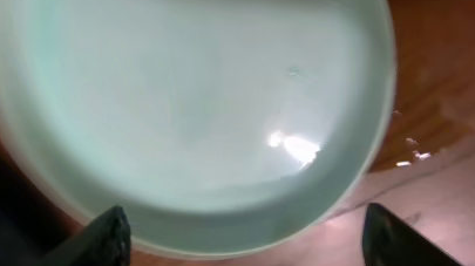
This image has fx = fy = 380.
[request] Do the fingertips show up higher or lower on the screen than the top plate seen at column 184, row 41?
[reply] lower
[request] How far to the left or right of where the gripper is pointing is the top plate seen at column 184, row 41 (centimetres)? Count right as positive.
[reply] -2.8
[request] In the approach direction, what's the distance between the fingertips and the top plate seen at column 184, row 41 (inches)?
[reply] 4.4
